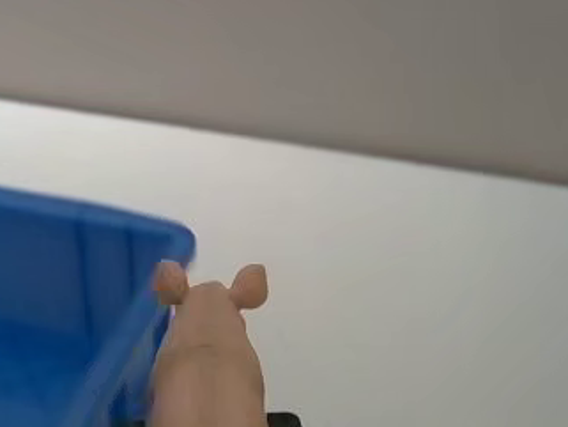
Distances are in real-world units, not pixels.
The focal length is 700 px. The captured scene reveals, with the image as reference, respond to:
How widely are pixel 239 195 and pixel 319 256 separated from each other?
7.6 cm

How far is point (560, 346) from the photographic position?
1.210 ft

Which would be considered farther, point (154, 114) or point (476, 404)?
point (154, 114)

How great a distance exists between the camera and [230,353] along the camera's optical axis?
16.6 cm

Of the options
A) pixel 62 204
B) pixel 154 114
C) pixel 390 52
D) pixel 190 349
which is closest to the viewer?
pixel 190 349

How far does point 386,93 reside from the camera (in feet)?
1.65

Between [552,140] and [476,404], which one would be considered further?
[552,140]

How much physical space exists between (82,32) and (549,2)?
317 mm

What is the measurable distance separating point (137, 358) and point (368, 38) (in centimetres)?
31.6

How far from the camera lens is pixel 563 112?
1.594ft

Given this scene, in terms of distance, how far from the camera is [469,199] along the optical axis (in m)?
0.48

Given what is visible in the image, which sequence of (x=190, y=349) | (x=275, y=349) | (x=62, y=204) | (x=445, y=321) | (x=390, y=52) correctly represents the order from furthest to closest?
(x=390, y=52)
(x=445, y=321)
(x=275, y=349)
(x=62, y=204)
(x=190, y=349)

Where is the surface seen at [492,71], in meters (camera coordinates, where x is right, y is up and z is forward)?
(0.133, 0.091, 0.481)

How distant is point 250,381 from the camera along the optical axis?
0.16 m

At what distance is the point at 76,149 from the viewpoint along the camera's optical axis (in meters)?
0.49

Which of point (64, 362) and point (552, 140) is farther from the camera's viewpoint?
point (552, 140)

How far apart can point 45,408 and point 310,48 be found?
12.23 inches

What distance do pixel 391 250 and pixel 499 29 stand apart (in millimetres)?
160

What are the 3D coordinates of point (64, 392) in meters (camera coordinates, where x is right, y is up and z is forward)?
(-0.097, -0.080, 0.296)

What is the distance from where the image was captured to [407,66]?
0.49 meters

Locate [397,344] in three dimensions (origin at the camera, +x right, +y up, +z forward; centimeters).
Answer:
(5.6, -6.6, 35.7)

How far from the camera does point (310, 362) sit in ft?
1.11

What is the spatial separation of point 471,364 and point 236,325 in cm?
20.9
